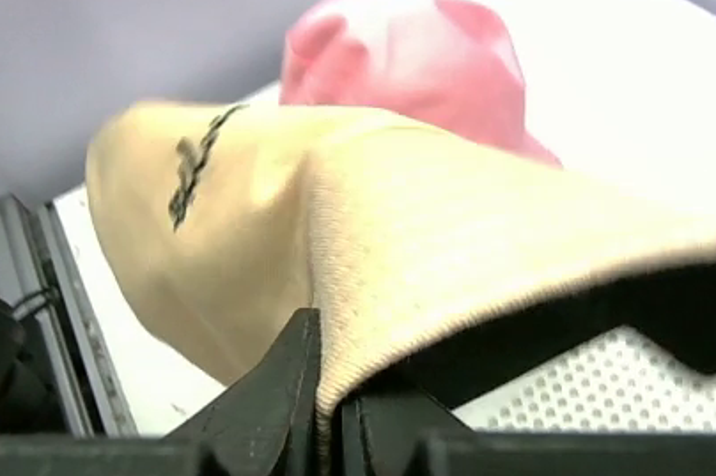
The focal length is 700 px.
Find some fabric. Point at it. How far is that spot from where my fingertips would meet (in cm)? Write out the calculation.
Where the fingertips would meet: at (317, 313), depth ≈ 14.9 cm
Fabric: at (412, 50), depth ≈ 42.2 cm
Forward = object depth − fingertip depth = 42.2 − 14.9 = 27.3 cm
Right of the fingertips ≈ 5.2 cm
Down from the fingertips ≈ -12.5 cm
Distance = √(forward² + right² + down²) = √(27.3² + 5.2² + (-12.5)²) = 30.5 cm
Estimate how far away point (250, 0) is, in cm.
78.7
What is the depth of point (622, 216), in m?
0.10
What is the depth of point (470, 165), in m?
0.12
